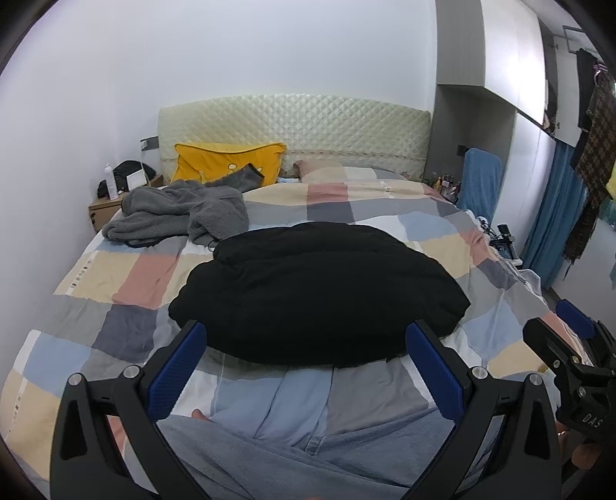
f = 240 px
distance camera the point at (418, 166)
Approx. 139.2 cm
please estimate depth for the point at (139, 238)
Approx. 67.6 cm
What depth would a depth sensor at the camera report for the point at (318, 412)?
Approx. 31.8 cm
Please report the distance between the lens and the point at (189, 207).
Approx. 75.6 cm
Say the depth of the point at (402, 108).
Approx. 117.4 cm
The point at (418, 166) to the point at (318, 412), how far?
Approx. 155.4 cm
